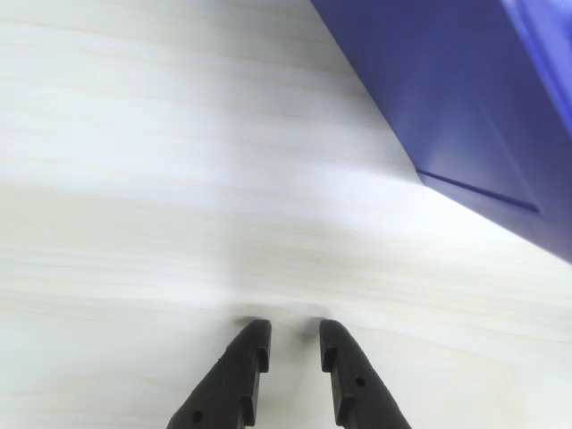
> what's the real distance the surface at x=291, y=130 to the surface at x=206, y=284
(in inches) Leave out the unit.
2.7
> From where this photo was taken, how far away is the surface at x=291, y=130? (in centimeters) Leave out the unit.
11.9
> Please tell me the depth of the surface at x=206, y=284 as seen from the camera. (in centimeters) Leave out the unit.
12.2
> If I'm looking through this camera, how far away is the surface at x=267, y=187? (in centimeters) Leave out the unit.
12.0
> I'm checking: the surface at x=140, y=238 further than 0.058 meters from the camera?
yep
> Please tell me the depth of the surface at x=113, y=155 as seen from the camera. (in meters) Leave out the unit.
0.118
